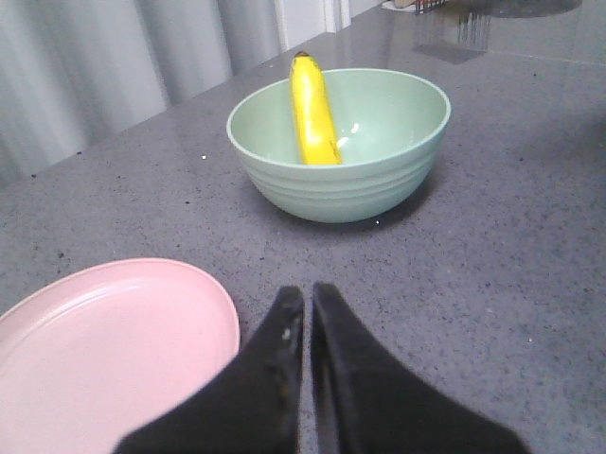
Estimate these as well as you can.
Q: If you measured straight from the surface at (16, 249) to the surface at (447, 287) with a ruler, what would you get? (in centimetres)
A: I'd say 39.5 cm.
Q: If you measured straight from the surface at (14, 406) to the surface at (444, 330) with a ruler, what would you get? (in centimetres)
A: I'd say 29.3 cm.
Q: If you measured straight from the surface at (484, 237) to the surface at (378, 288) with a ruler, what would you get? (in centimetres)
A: I'd say 11.0 cm.
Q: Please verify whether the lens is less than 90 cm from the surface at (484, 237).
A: Yes.
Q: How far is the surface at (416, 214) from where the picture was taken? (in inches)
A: About 17.3 in from the camera.
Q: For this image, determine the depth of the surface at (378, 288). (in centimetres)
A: Looks like 36.8 cm.
